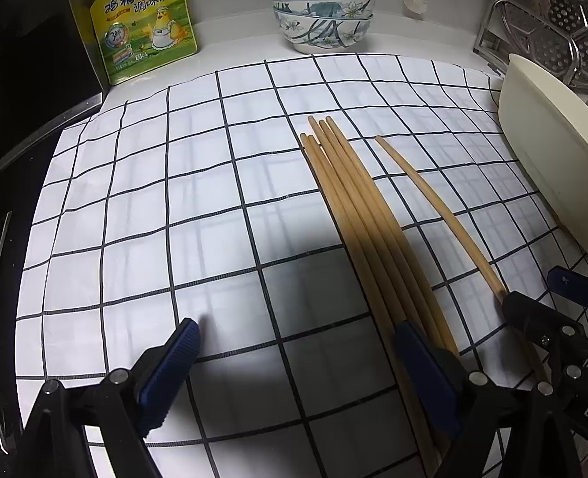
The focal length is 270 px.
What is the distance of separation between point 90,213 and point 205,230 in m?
0.094

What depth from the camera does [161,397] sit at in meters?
0.069

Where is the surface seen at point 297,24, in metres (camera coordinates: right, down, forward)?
(0.003, -0.226, 0.217)

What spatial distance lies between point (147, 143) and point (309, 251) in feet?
0.501

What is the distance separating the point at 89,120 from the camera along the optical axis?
0.642 ft

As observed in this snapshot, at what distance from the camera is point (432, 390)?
0.071 meters

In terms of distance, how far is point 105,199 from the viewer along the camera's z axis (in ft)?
0.507

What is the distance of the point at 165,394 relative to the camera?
0.072 m

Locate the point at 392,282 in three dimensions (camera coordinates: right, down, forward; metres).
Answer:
(0.050, 0.022, 0.131)

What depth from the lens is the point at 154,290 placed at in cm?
12.7

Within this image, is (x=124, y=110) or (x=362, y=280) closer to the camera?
(x=362, y=280)

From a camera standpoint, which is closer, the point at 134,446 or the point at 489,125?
the point at 134,446

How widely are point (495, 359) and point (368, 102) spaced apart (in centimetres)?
21.7

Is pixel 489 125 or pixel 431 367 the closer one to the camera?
pixel 431 367

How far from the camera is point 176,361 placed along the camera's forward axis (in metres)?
0.086

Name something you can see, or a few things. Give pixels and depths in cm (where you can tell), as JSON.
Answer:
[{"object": "yellow seasoning pouch", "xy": [144, 19]}, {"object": "metal steamer rack", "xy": [579, 23]}, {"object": "cream tub", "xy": [571, 164]}, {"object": "checked cloth", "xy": [166, 200], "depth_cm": 15.5}]

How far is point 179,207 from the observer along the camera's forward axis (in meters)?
0.153

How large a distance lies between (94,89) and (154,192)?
0.752 feet
